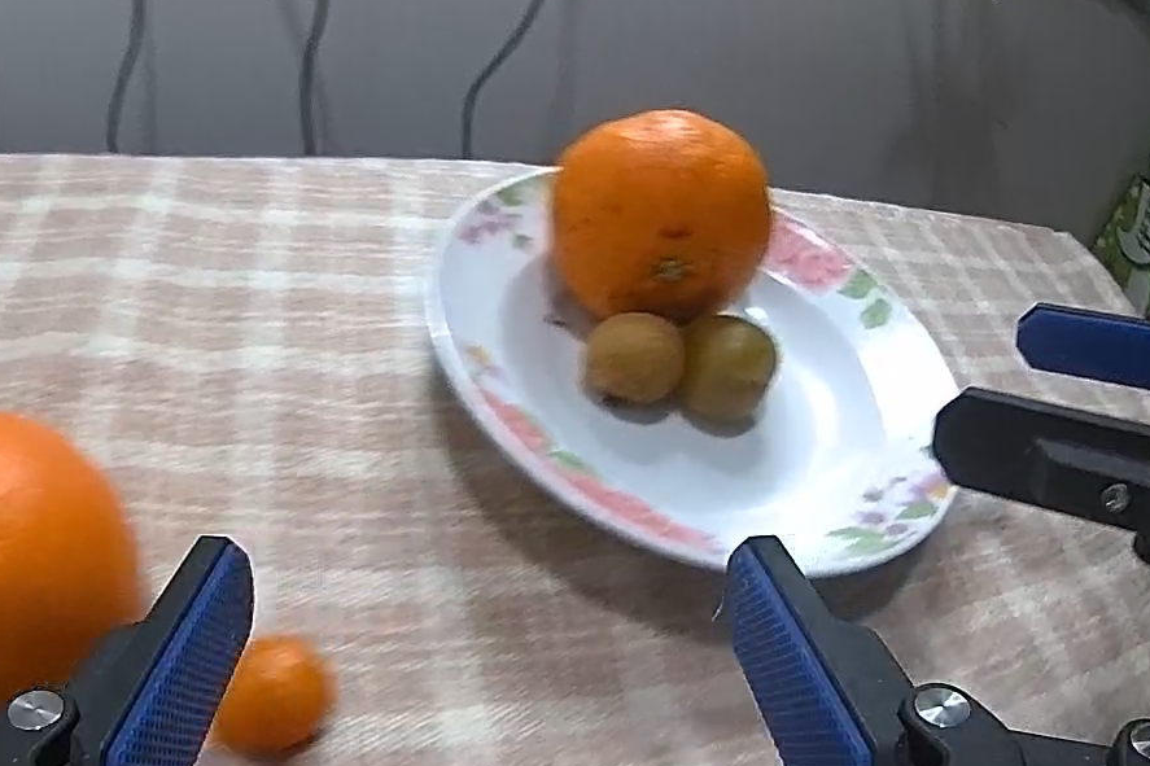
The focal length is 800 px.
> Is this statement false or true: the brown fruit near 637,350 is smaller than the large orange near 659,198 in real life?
true
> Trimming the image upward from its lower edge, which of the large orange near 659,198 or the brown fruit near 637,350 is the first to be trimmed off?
the brown fruit
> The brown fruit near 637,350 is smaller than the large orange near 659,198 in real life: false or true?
true
